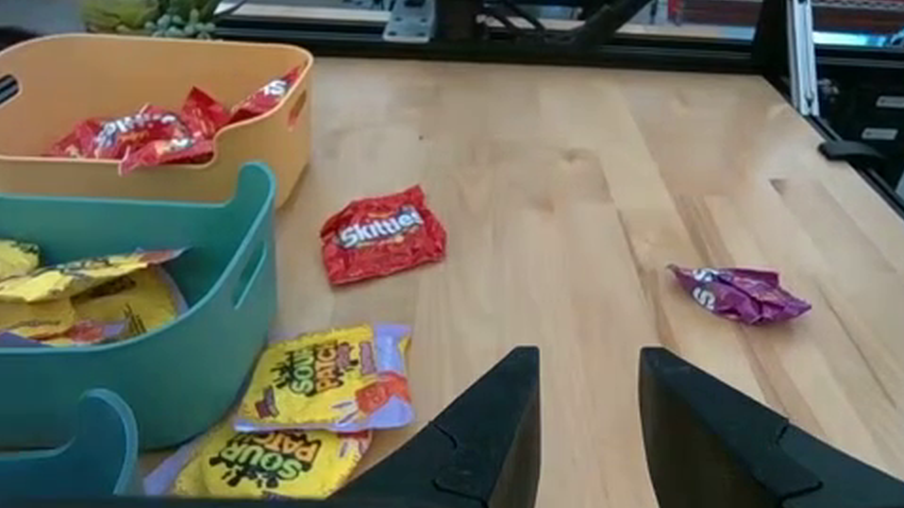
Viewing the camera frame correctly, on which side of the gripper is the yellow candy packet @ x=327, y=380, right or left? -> left
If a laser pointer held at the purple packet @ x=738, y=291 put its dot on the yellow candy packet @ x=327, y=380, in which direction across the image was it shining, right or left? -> left
